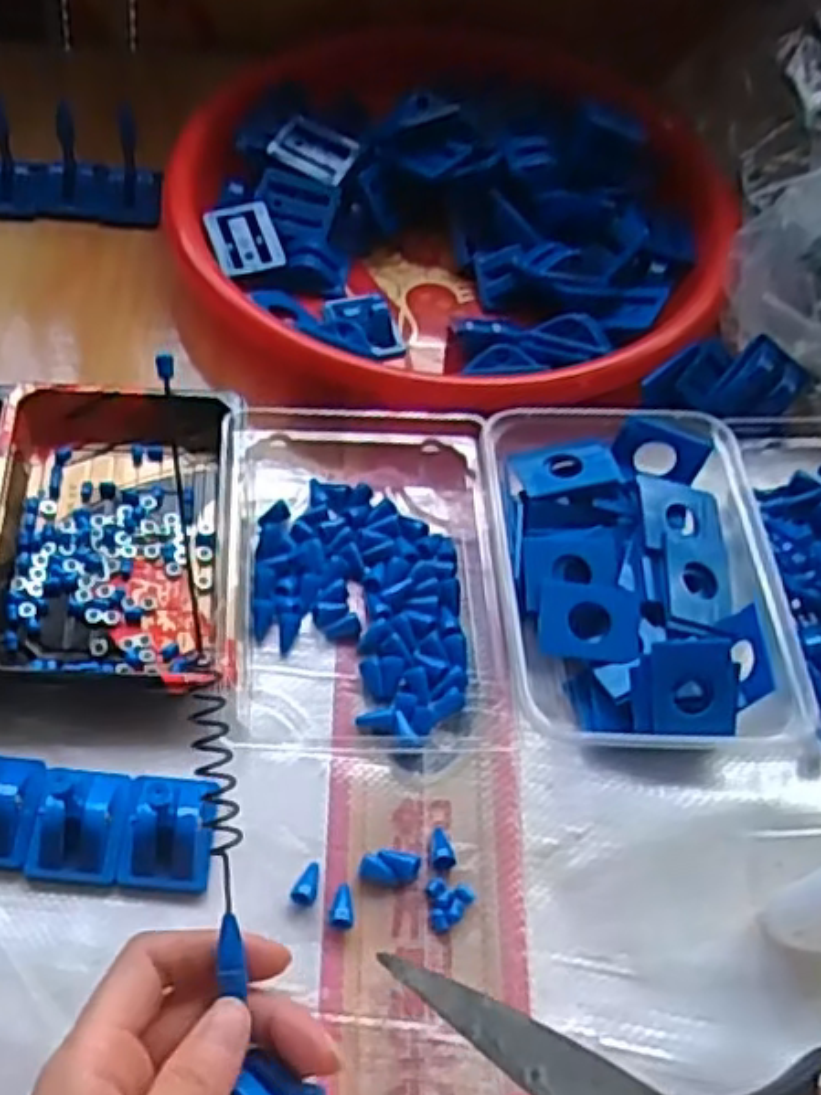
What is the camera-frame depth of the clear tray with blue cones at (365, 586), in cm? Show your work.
Edge pixels: (396, 418), (396, 756)
Real span parallel to the image plane ≈ 14.7 cm
Apparent span = 756 − 418 = 338 px
Focal length ≈ 1040 px
Distance = focal length × real span ÷ apparent span = 1040 × 14.7 ÷ 338 = 45.2 cm
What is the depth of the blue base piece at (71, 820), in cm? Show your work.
Edge pixels: (85, 771), (68, 884)
Real span parallel to the image plane ≈ 4.3 cm
Apparent span = √((85 − 68)² + (884 − 771)²) = 114 px
Distance = focal length × real span ÷ apparent span = 1040 × 4.3 ÷ 114 = 39.2 cm
